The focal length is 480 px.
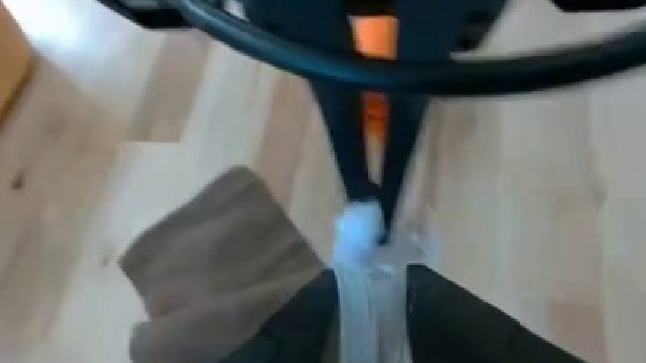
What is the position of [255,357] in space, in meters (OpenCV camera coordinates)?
(-0.009, 0.024, 0.063)

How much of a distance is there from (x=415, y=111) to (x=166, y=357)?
0.192 m

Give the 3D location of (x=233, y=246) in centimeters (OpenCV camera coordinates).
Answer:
(-5.4, 3.9, 28.3)

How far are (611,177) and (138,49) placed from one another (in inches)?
13.61

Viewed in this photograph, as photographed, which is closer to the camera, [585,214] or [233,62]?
[585,214]

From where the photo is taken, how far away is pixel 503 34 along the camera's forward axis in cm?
33.5

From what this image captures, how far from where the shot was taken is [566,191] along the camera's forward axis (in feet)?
0.902

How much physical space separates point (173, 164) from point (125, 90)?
85 mm

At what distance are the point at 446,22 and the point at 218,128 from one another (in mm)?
231

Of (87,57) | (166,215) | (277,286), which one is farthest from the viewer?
(87,57)

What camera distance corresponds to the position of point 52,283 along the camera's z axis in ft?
0.957

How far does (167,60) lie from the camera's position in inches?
14.48

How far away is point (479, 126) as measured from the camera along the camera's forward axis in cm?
30.3

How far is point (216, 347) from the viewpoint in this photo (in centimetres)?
24.5

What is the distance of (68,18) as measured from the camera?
0.407 meters

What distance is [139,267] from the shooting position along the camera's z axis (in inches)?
11.27

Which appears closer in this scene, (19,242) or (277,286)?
(277,286)

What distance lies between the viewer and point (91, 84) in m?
0.368

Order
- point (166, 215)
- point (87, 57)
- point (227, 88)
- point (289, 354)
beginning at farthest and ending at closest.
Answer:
point (87, 57), point (227, 88), point (166, 215), point (289, 354)

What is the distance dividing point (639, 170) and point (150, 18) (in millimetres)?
271

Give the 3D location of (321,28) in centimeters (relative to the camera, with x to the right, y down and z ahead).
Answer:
(0.0, -4.1, 12.9)

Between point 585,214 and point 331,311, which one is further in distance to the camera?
point 585,214
